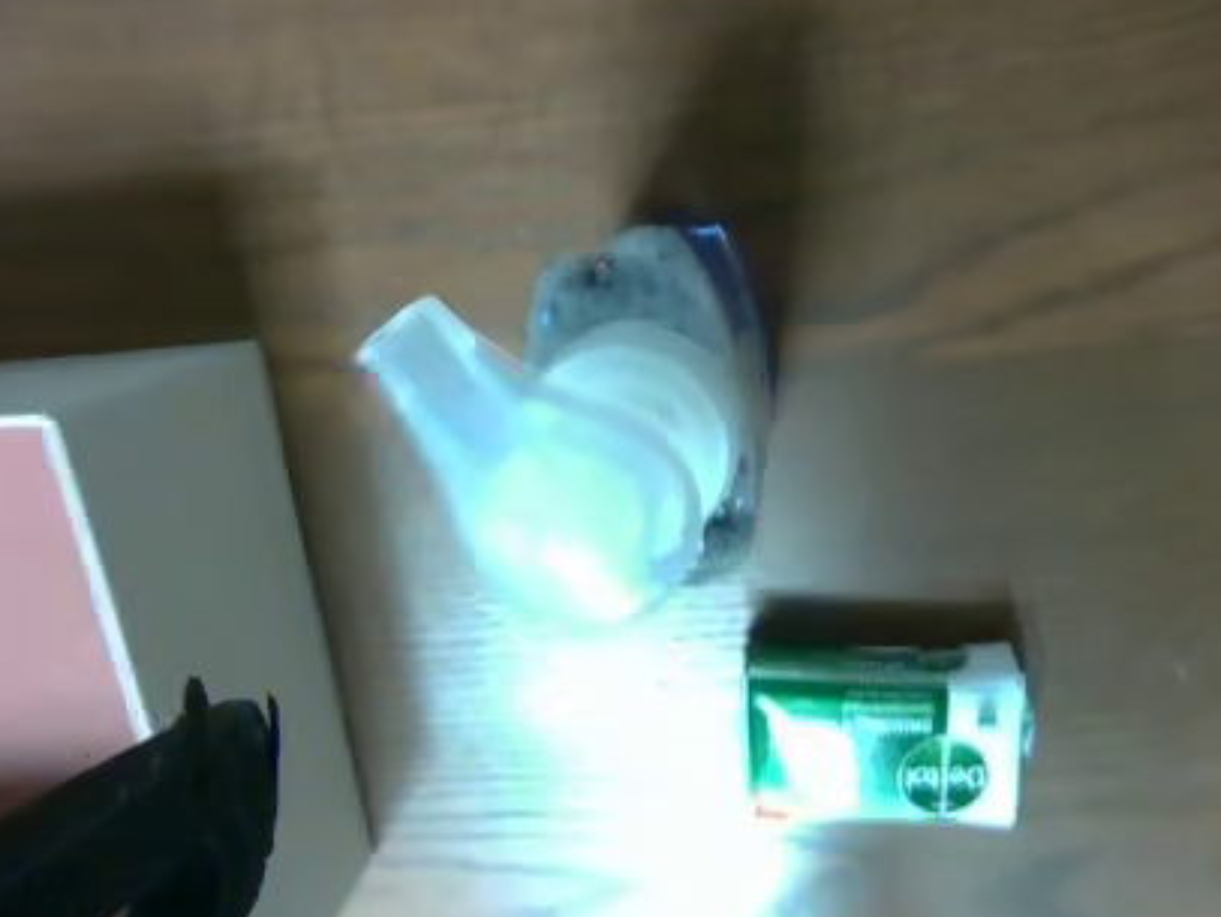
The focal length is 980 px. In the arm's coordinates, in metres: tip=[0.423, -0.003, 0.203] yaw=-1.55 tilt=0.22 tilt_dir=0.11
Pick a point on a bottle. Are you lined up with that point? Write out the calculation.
Bottle: pixel (593, 443)
Where the gripper would land: (773, 396)
Gap right in the picture ≈ -0.026 m
Gap up in the picture ≈ 0.022 m (as if seen from straight overhead; perspective puts the point's pixel below the landing spot)
Picture right, in the arm's axes = (cos(yaw), sin(yaw)) = (cos(-1.55), sin(-1.55)) = (0.021, -1.000)
Picture up, in the arm's axes = (-sin(yaw), cos(yaw)) = (1.000, 0.021)
Move = gap right × picture right + gap up × picture up = -0.026 × (0.021, -1.000) + 0.022 × (1.000, 0.021) = (0.021, 0.026) m
Goal = tip + move = (0.423, -0.003) + (0.021, 0.026) = (0.444, 0.023) m
Length of the move = √(0.021² + 0.026²) = 0.033 m
Lined up (within 0.02 m)? 0.033 ≥ 0.02, so no
